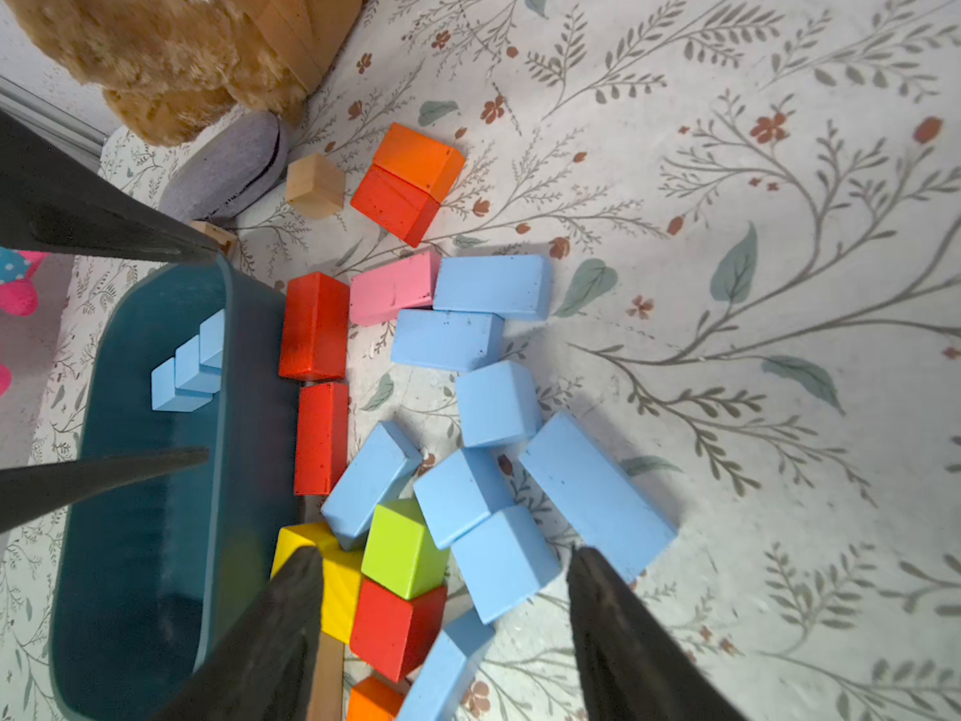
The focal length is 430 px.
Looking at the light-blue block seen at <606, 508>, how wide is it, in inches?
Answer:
1.2
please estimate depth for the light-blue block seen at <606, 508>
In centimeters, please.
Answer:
17.0
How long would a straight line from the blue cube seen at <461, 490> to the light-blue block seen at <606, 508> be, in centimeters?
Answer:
5.9
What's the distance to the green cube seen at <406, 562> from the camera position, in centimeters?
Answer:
19.3
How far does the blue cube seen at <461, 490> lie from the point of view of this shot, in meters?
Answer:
0.187
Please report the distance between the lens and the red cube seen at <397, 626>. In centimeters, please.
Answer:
18.8
